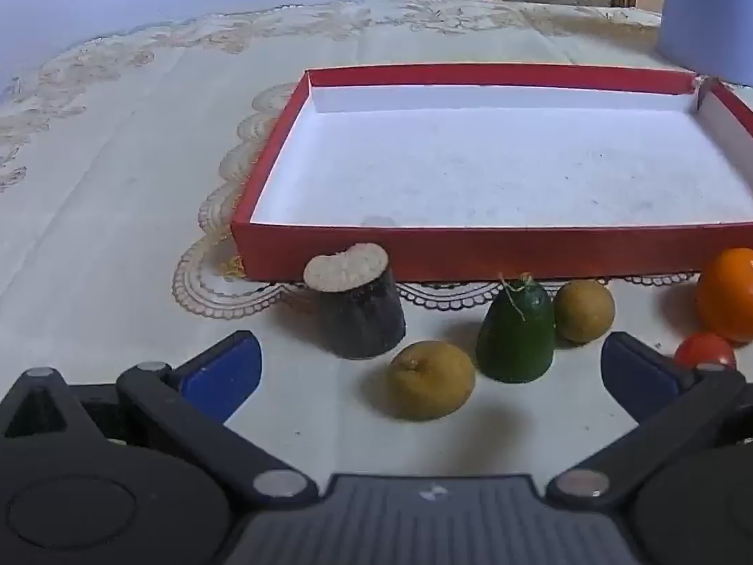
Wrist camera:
[request] If the camera focused exactly on the blue kettle, would the green fruit at pixel (517, 329) be blurred because it lies in front of the focus or behind the focus?
[reply] In front of the focus
[request] Flicking between left and right images of a stereo camera here, which would appear to jump less: the green fruit at pixel (517, 329) or the blue kettle?
[reply] The blue kettle
[request] Between the blue kettle and the image centre, which has the smaller pixel x-coordinate, the centre or the object?
[reply] The centre
[request] If a robot asked for the rightmost of the blue kettle and the green fruit at pixel (517, 329) picked the blue kettle, did it make a mistake?
[reply] No
[request] After rotating the photo 90 degrees clockwise, is the red tomato at pixel (697, 348) lower or higher than the green fruit at pixel (517, 329)?
[reply] Lower
[request] When sorting by increasing size, is it an error if the blue kettle comes earlier than the green fruit at pixel (517, 329)?
[reply] Yes
